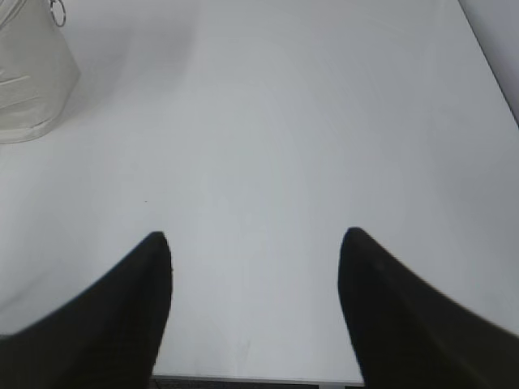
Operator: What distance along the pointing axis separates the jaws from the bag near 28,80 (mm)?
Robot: About 287 millimeters
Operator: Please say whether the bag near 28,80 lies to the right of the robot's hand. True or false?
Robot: False
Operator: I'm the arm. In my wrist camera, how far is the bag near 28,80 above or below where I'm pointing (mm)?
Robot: Up by 2 millimeters
